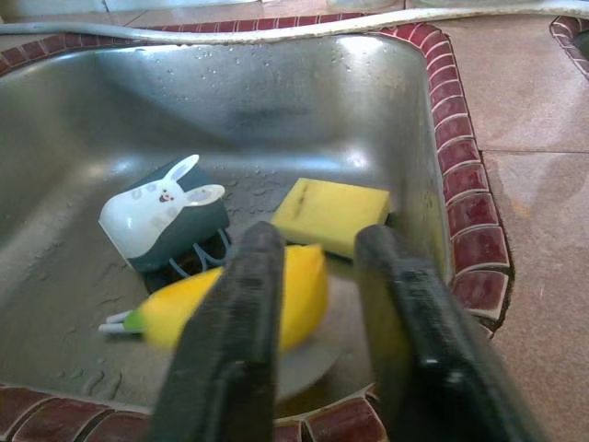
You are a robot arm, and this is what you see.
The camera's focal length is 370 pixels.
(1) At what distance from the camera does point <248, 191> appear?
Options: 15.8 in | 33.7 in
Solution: 15.8 in
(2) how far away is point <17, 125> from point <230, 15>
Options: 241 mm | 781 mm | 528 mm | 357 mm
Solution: 241 mm
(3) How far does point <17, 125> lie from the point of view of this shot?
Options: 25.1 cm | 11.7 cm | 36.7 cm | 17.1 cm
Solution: 36.7 cm
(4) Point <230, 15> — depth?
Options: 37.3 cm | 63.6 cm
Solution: 37.3 cm
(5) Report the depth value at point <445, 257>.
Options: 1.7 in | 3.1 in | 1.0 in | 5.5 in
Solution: 5.5 in
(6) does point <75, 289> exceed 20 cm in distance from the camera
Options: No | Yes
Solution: Yes
